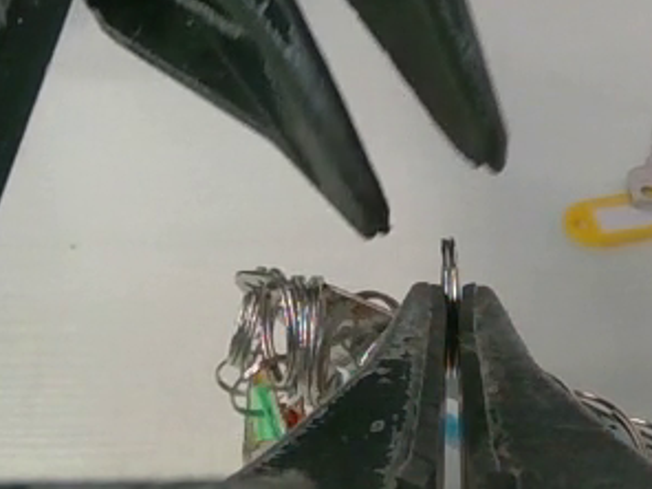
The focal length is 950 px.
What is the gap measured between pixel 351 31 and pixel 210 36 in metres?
0.247

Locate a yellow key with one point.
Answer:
[631,219]

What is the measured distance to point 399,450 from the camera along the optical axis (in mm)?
85

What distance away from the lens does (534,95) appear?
15.22 inches

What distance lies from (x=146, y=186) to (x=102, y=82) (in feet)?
0.222

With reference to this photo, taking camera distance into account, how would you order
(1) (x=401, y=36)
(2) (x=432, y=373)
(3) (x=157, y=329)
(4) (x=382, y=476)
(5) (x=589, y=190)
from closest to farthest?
(4) (x=382, y=476), (2) (x=432, y=373), (1) (x=401, y=36), (3) (x=157, y=329), (5) (x=589, y=190)

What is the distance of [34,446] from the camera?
0.298 meters

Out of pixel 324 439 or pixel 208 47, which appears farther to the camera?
pixel 208 47

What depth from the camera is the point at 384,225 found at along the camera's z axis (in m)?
0.160

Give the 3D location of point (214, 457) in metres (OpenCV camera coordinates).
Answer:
(-0.031, 0.062, 0.290)

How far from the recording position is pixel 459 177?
0.359 m

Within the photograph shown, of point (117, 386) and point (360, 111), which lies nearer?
point (117, 386)

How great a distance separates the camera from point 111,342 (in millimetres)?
321

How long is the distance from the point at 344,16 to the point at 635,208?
166 millimetres

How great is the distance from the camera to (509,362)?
108mm

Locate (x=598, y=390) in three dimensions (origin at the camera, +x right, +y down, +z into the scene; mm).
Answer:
(86, 46, 292)

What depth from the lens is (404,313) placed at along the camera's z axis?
132 mm

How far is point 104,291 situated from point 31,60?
5.94 inches
